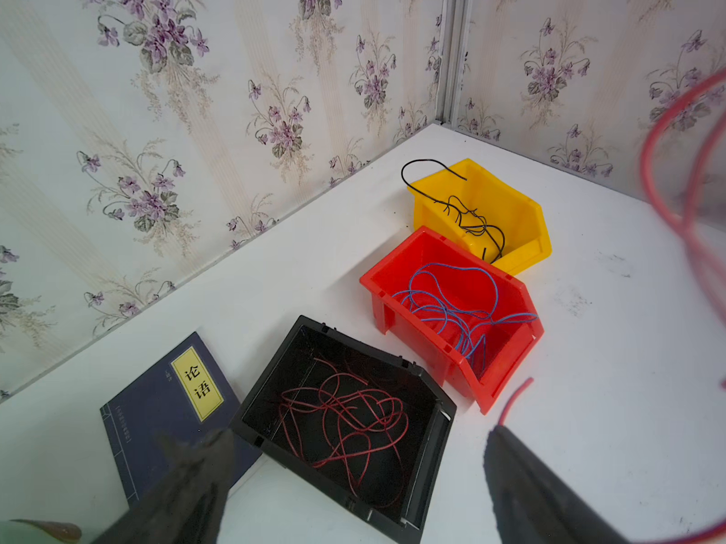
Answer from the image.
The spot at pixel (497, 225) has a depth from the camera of 48.2 centimeters.
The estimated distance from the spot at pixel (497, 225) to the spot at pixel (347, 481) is 38.9 centimeters.
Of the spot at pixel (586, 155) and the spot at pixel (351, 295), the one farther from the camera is the spot at pixel (586, 155).
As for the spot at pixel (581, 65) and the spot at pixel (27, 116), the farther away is the spot at pixel (581, 65).
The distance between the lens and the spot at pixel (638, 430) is 31.3 centimeters.
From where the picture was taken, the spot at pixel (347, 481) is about 30.1 centimeters away.
